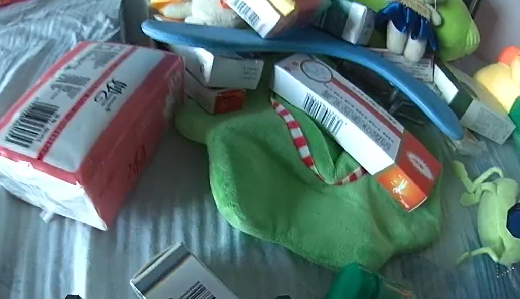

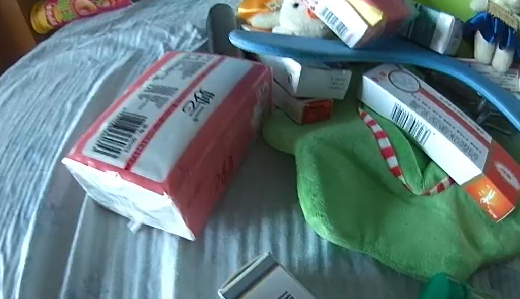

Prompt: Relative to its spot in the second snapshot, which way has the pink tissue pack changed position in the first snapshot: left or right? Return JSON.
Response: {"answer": "left"}

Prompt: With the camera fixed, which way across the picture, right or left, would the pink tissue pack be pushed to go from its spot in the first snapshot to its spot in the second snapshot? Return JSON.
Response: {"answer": "right"}

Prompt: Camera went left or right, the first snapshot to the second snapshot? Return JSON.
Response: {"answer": "left"}

